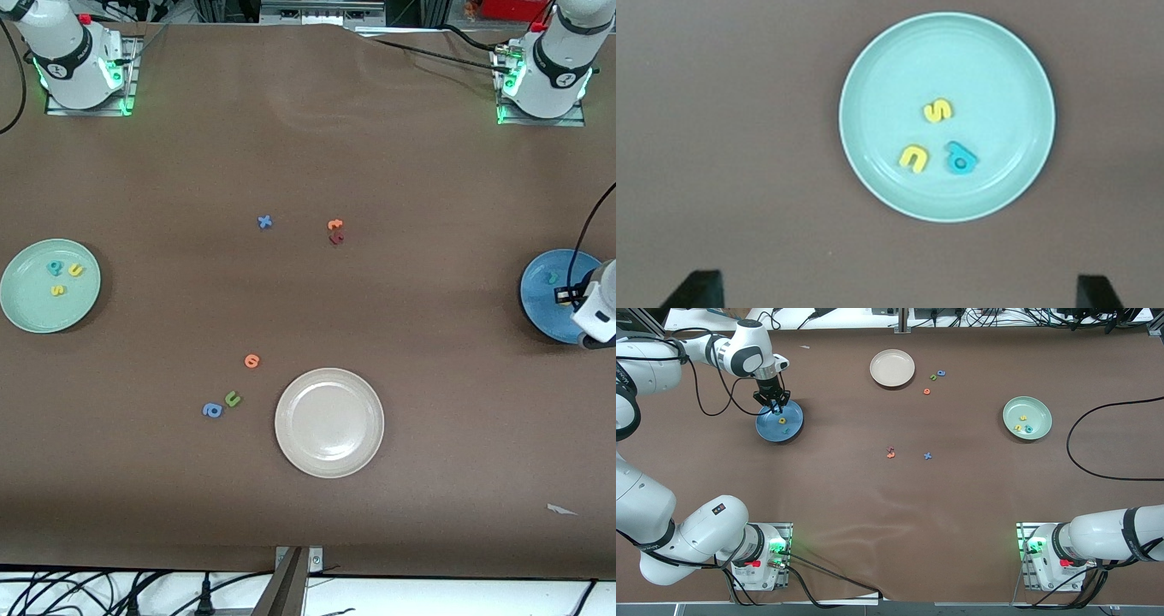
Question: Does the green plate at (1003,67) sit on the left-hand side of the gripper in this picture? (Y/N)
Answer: N.

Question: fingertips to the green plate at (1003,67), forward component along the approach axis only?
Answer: 39.9 centimeters.

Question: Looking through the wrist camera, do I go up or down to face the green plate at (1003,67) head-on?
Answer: Up.

